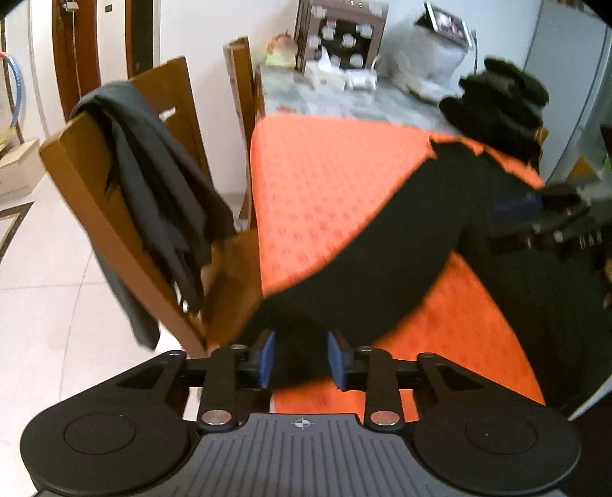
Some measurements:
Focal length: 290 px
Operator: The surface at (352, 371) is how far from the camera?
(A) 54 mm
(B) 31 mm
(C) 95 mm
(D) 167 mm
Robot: C
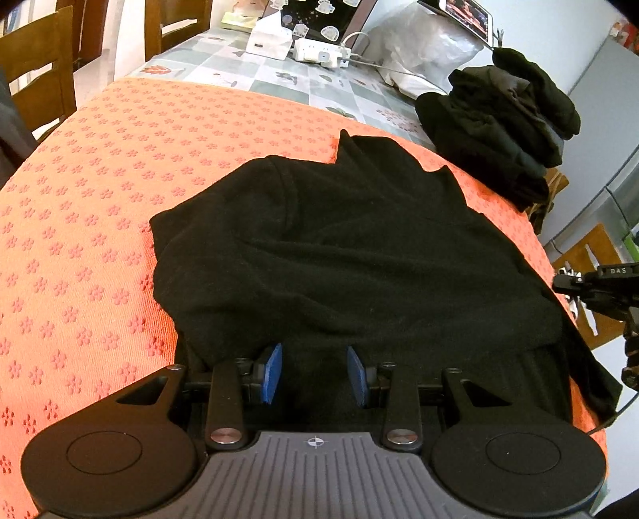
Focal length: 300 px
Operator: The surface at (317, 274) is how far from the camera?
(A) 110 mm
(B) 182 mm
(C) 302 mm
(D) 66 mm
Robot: B
